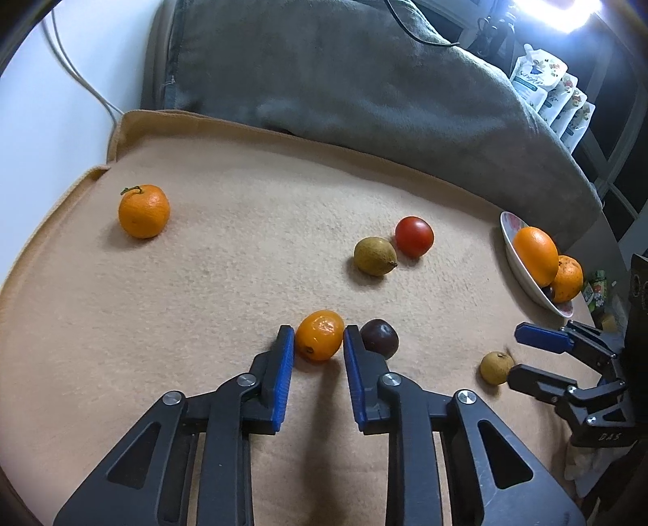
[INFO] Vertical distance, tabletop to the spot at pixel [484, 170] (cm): 6
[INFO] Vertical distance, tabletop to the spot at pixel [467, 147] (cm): 8
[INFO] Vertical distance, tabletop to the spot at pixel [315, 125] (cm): 3
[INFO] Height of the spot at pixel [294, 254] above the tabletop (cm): 0
